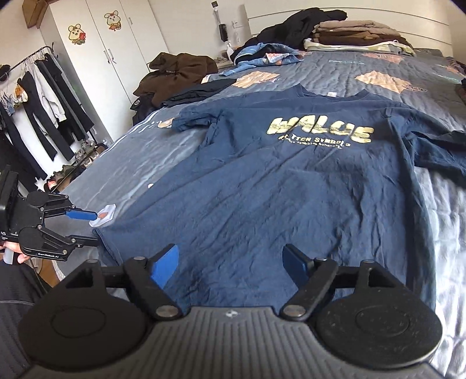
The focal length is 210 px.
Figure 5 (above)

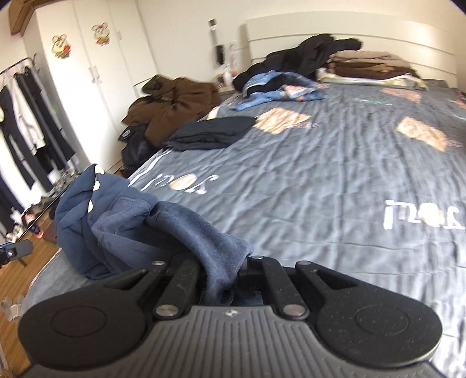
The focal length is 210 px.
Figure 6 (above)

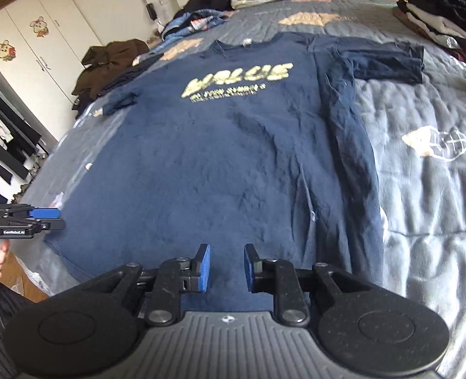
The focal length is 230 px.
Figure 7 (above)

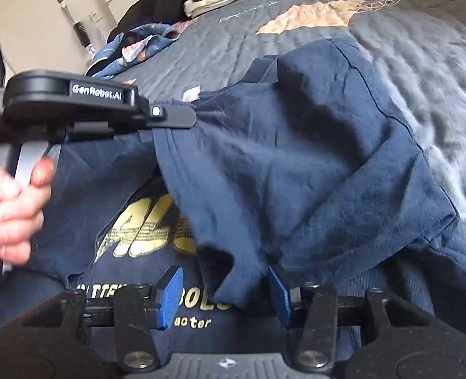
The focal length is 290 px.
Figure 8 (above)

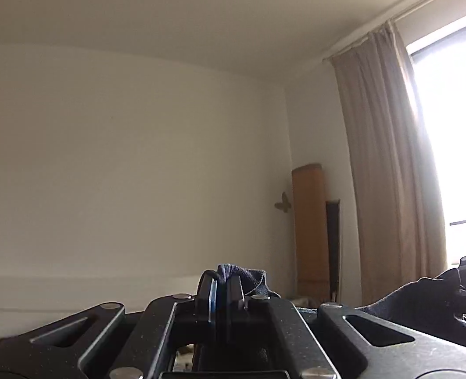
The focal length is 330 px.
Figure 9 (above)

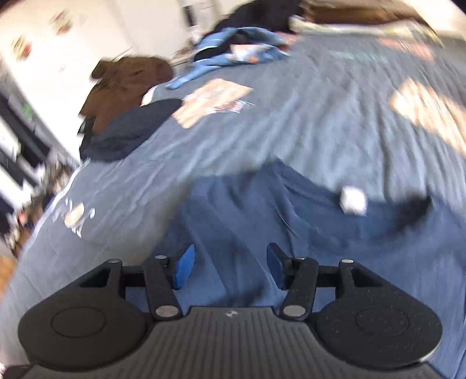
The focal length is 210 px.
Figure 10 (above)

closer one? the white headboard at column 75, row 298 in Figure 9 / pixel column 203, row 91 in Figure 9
white headboard at column 75, row 298 in Figure 9
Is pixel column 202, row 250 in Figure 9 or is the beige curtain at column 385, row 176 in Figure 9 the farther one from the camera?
pixel column 202, row 250 in Figure 9
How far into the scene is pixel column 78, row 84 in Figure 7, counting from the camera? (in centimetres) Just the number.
116.8
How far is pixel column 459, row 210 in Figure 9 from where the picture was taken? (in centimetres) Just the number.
143.3
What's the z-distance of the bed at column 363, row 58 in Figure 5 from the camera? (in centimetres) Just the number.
77.2
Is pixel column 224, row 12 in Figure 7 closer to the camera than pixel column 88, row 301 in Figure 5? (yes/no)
no
